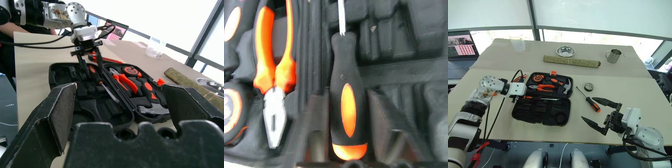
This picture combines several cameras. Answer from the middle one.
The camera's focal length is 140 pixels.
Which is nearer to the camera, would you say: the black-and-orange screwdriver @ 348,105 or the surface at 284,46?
The black-and-orange screwdriver @ 348,105

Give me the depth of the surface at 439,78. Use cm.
9.6 centimeters

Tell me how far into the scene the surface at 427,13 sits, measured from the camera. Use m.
0.092 meters

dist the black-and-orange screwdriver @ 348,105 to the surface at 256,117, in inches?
3.8 inches

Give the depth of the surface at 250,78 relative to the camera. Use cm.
13.7 centimeters

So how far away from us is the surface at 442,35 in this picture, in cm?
8.9 centimeters

